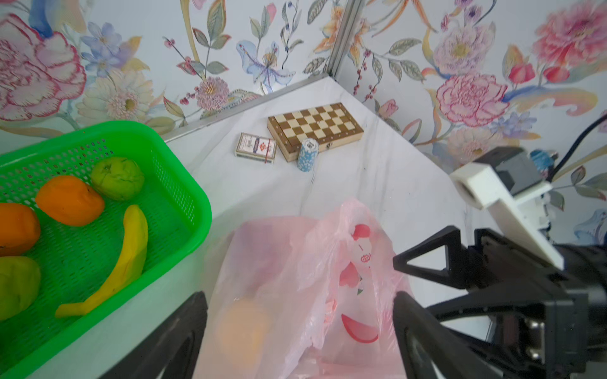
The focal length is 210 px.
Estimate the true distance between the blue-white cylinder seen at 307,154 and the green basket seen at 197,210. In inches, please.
I get 9.6 in.
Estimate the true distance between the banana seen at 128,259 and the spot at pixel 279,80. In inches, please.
I get 23.0 in.
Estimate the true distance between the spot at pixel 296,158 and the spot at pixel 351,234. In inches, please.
I get 10.6 in.
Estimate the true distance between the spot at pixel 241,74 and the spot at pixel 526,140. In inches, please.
I get 29.1 in.
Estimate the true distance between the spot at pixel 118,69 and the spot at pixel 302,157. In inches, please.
I get 14.4 in.
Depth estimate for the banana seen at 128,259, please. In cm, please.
That's 31.1 cm.
